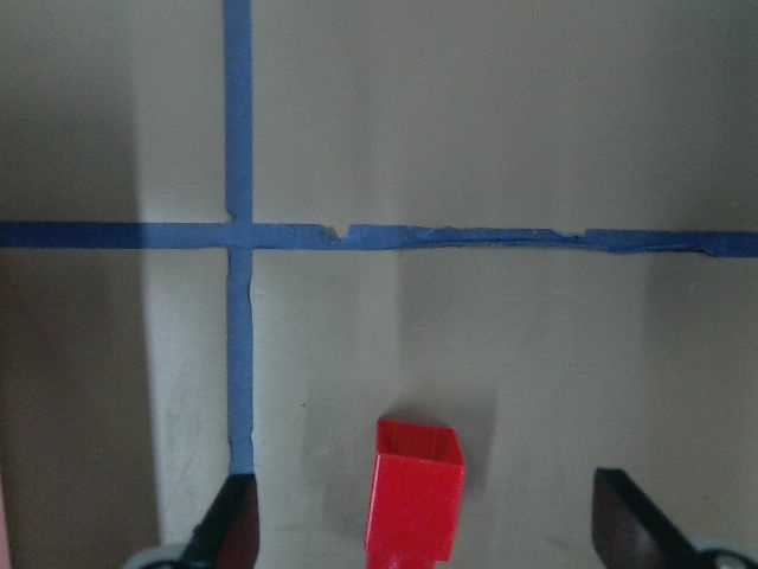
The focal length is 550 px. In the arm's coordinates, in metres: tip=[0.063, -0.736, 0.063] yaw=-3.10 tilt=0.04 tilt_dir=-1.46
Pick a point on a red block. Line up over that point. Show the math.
Red block: pixel (417, 488)
Where the gripper would land: (413, 429)
Gap right in the picture ≈ -0.001 m
Gap up in the picture ≈ -0.014 m
Picture right, in the arm's axes = (cos(yaw), sin(yaw)) = (cos(-3.10), sin(-3.10)) = (-0.999, -0.042)
Picture up, in the arm's axes = (-sin(yaw), cos(yaw)) = (0.042, -0.999)
Move = gap right · picture right + gap up · picture up = -0.001 · (-0.999, -0.042) + (-0.014) · (0.042, -0.999) = (0.000, 0.014) m
Target = tip + move = (0.063, -0.736) + (0.000, 0.014) = (0.063, -0.722) m
Length of the move = √(0.000² + 0.014²) = 0.014 m
Lined up already (within 0.02 m)? 0.014 < 0.02, so yes
